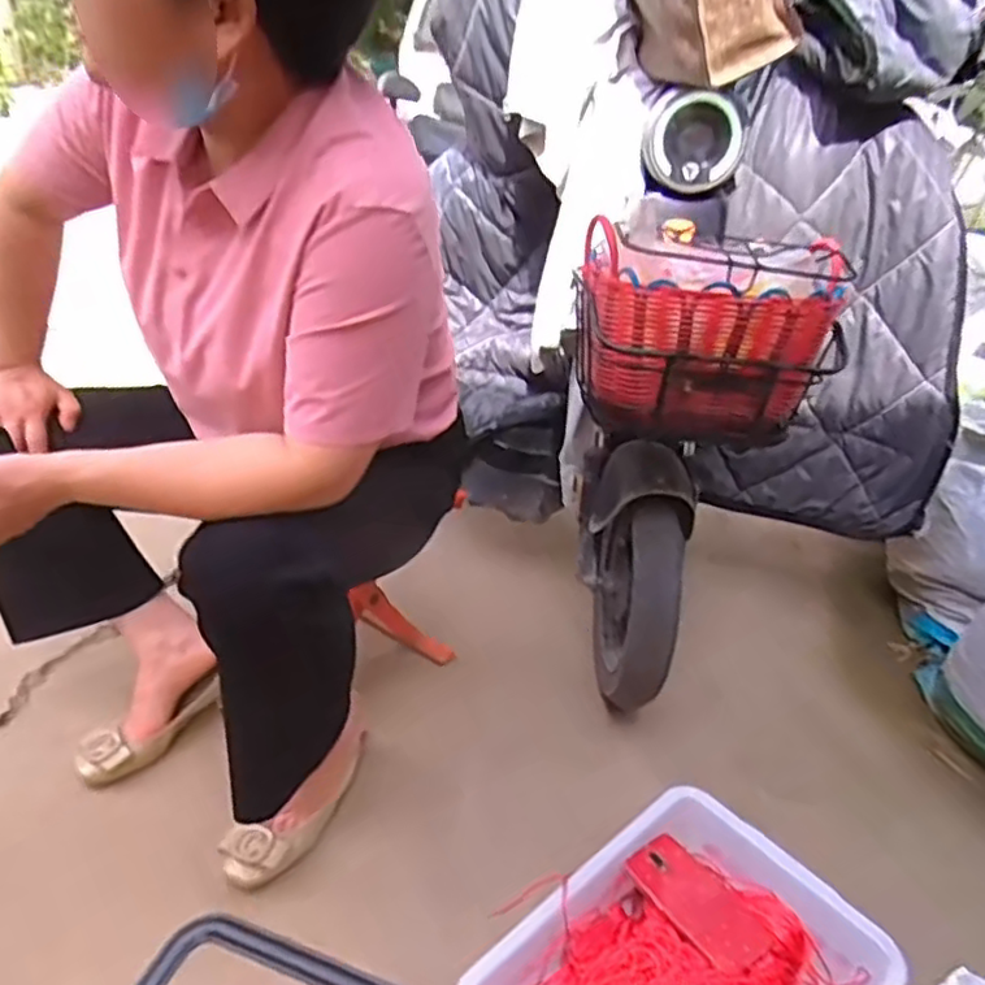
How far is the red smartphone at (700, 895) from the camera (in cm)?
87.5
